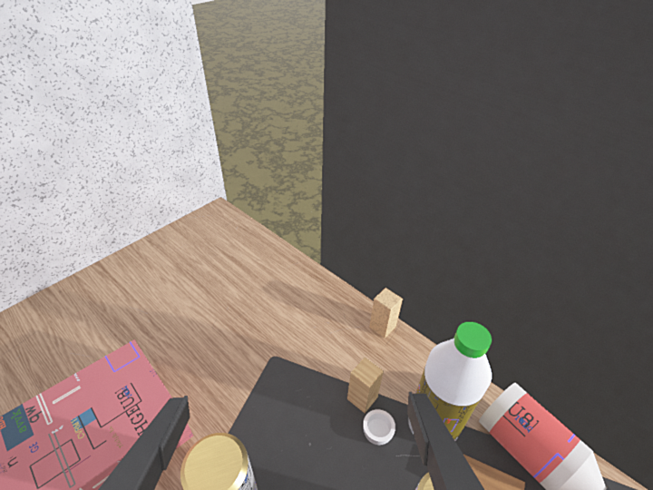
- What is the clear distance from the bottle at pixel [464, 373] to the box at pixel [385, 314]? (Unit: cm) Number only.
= 9.5
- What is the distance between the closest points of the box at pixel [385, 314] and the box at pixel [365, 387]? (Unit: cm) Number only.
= 7.9
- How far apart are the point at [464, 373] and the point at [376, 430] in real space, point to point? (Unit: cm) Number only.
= 15.7
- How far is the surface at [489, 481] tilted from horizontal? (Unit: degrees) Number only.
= 0
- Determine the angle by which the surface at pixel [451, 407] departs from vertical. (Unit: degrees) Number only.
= 0
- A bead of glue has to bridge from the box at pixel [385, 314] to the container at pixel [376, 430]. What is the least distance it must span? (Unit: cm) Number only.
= 11.1
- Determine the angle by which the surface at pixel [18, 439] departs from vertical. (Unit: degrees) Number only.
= 90
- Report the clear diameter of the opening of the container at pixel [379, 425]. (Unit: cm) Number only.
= 2.8
